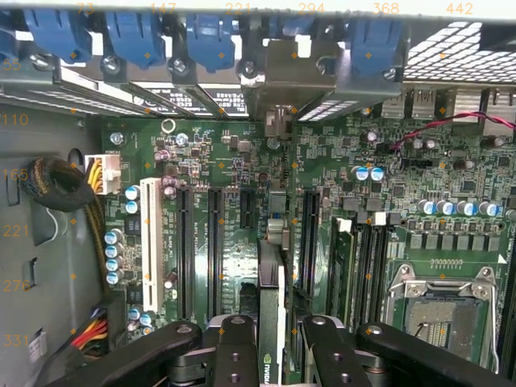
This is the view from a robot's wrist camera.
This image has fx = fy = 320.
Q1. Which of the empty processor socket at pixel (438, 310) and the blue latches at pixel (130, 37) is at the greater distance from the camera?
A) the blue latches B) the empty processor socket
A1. B) the empty processor socket

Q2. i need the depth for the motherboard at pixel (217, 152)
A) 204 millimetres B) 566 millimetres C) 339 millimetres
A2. A) 204 millimetres

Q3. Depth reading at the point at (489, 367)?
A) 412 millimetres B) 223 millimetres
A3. B) 223 millimetres

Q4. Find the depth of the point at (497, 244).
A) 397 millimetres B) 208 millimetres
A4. B) 208 millimetres

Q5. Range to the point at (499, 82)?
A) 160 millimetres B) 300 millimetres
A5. A) 160 millimetres

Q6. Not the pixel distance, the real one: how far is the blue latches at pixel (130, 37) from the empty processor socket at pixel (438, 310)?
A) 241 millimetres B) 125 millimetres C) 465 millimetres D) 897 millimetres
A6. A) 241 millimetres

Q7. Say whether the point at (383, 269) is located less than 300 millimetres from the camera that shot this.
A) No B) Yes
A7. B) Yes

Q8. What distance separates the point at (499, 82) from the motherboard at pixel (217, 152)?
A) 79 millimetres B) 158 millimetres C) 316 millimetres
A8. B) 158 millimetres

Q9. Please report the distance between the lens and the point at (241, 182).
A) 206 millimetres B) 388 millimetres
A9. A) 206 millimetres

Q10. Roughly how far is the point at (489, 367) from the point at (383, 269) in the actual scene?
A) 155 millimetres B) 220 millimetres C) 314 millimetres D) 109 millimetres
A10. D) 109 millimetres

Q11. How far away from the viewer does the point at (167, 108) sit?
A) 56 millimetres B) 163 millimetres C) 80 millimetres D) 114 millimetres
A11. B) 163 millimetres

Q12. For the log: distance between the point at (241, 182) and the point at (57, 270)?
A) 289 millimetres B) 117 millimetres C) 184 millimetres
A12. B) 117 millimetres

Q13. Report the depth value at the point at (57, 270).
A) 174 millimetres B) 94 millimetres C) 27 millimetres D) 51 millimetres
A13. A) 174 millimetres

